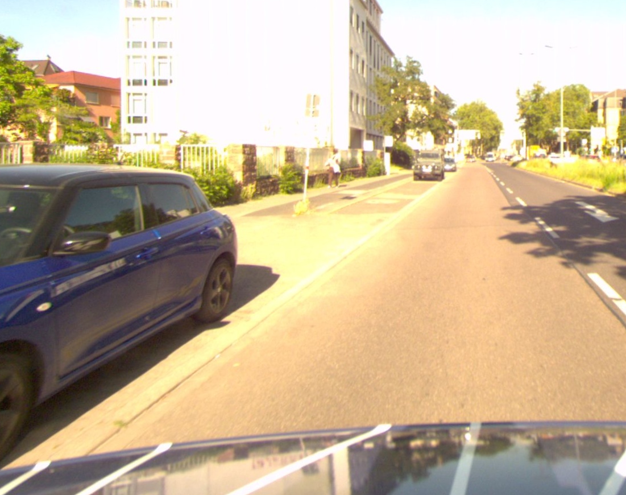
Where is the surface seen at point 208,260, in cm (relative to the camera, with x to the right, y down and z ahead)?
(-87, 9, 537)

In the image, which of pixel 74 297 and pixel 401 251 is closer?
pixel 74 297

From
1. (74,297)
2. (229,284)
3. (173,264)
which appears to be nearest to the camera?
(74,297)

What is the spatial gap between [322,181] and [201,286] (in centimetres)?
1975

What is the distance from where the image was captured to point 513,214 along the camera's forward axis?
1282 cm

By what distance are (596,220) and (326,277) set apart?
696 cm

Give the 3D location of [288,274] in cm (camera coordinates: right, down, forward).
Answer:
(-25, 36, 808)

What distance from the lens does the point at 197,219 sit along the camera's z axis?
553 centimetres

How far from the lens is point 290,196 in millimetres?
20083

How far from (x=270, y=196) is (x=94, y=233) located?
14.9 meters

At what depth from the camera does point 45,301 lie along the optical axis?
12.2 ft

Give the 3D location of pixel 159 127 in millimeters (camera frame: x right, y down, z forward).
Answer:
(-13839, -11797, 55657)

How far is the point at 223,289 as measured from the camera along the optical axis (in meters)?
5.74

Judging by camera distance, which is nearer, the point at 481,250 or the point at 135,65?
the point at 481,250

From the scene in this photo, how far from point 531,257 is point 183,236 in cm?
513

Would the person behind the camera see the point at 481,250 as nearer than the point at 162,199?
No

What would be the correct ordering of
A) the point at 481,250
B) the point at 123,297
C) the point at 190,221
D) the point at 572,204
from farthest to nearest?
the point at 572,204, the point at 481,250, the point at 190,221, the point at 123,297

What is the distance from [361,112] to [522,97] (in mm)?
20489

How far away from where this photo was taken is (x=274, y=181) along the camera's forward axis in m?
19.6

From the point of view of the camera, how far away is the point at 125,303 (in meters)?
4.32

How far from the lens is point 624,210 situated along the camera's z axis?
1228 centimetres

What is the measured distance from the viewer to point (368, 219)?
1390 centimetres

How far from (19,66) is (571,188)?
5299 cm
